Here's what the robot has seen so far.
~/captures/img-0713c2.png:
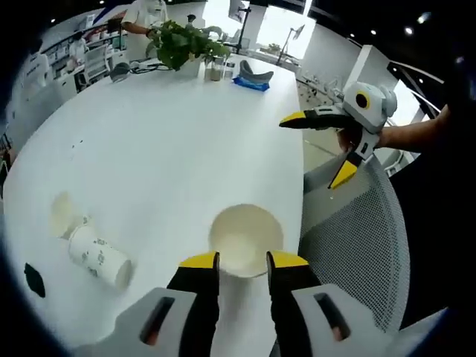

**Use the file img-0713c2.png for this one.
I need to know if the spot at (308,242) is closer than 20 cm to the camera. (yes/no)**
no

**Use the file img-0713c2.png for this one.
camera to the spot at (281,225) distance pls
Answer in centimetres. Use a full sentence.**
The distance between the lens and the spot at (281,225) is 27.1 cm.

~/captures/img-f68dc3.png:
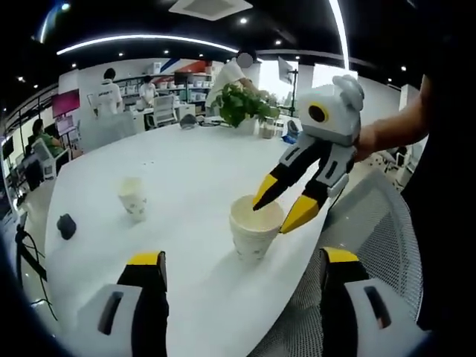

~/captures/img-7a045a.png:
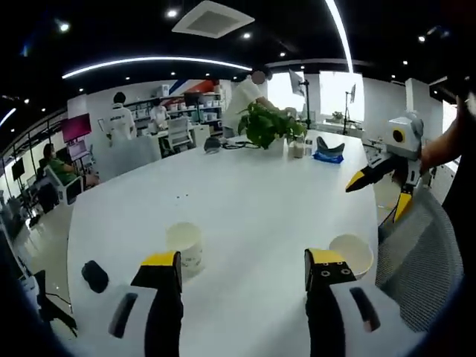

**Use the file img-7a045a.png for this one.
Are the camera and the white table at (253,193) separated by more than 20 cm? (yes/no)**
yes

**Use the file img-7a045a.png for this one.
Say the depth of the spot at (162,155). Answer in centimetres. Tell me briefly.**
The spot at (162,155) is at a depth of 275.4 cm.

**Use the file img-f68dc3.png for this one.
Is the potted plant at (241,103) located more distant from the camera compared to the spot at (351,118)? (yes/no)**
yes

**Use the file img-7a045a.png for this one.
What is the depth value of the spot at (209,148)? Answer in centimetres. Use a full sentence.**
The camera is separated from the spot at (209,148) by 99.3 cm.

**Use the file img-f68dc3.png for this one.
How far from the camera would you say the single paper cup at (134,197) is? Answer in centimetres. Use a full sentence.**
Measured from the camera, the single paper cup at (134,197) is 25.6 cm away.

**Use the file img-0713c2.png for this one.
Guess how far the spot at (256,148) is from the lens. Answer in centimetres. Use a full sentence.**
From the look of it, the spot at (256,148) is 38.3 cm from the camera.

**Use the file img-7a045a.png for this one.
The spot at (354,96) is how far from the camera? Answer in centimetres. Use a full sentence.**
From the look of it, the spot at (354,96) is 198.3 cm from the camera.

